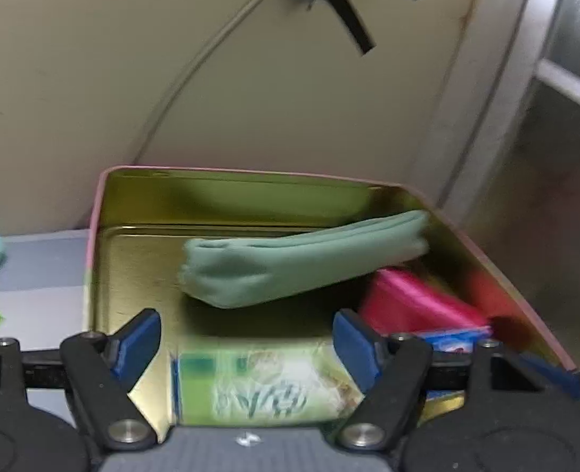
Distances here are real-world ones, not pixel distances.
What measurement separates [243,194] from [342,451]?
30.2 cm

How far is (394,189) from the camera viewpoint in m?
0.406

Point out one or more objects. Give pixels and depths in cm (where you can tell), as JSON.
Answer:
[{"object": "pink packet", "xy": [410, 308], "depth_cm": 28.2}, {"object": "pink tin", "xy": [96, 223], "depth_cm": 22.9}, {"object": "mint green pouch", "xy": [303, 265], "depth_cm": 26.0}, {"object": "toothpaste box", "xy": [266, 388]}, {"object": "striped cloth", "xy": [42, 265], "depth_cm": 26.9}]

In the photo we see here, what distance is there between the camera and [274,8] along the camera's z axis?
0.293 metres

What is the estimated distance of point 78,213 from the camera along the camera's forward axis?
1.017 feet

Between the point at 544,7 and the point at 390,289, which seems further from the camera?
the point at 544,7

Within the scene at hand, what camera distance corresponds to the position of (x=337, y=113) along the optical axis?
1.317 ft

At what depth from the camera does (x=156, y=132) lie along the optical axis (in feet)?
1.012

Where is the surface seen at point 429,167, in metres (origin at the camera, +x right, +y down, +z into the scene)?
(0.192, -0.092, 0.516)

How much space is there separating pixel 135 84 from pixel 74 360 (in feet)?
0.830

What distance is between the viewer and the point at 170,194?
319 millimetres

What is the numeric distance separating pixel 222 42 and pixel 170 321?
0.722 feet

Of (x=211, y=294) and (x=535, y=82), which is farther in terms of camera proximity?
(x=535, y=82)

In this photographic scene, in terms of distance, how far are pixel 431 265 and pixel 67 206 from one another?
0.345 m

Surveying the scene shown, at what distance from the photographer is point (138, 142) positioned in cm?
30.5

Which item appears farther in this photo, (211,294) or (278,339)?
(278,339)

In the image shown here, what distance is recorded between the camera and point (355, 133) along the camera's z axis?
0.434 meters

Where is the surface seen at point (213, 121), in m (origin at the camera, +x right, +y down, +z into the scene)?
(-0.066, -0.100, 0.332)
